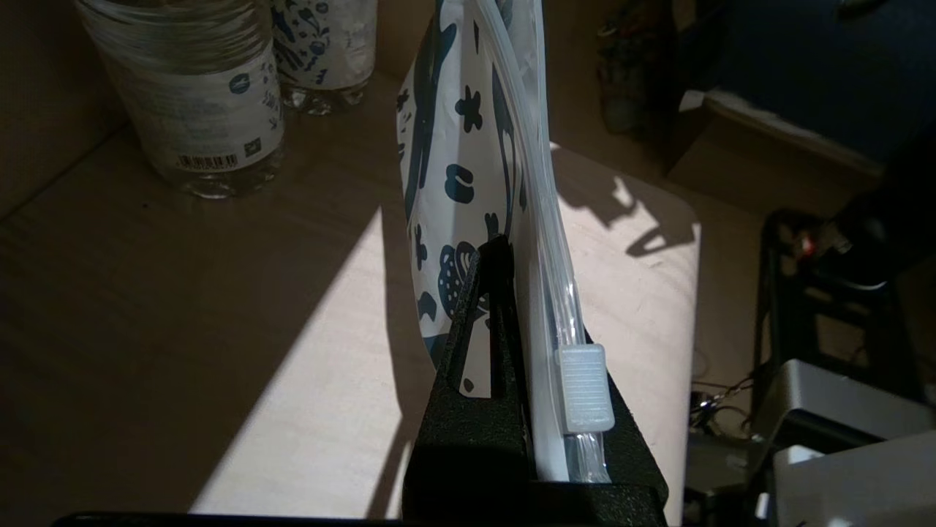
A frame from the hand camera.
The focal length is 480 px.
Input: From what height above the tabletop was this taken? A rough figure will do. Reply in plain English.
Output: The camera is at 9 inches.
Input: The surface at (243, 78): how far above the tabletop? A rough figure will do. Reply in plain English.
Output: Its height is 3 inches.
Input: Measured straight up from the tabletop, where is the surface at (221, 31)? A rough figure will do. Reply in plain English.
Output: It's 4 inches up.
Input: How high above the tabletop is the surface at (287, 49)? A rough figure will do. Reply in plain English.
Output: It's 2 inches up.
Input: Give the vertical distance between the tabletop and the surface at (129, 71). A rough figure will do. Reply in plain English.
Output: It's 3 inches up.
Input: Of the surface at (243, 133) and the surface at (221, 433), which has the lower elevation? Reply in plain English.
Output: It's the surface at (221, 433).
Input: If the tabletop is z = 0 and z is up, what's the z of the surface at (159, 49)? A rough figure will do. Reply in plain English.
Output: Its height is 4 inches.
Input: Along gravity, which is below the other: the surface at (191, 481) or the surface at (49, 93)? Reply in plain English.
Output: It's the surface at (191, 481).
